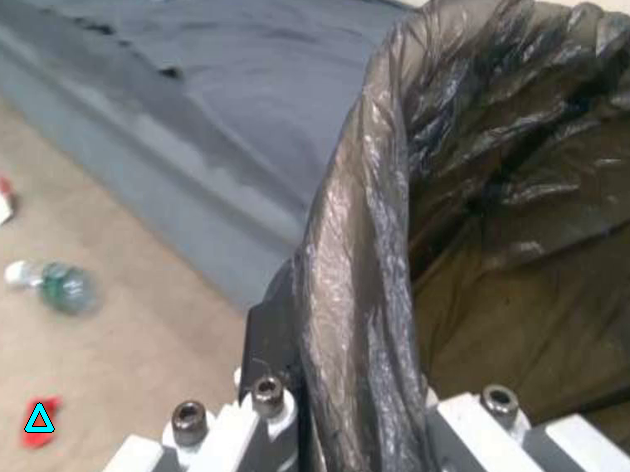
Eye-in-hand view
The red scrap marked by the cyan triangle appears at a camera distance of 57.1cm.
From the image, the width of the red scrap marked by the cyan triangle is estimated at 4.3cm.
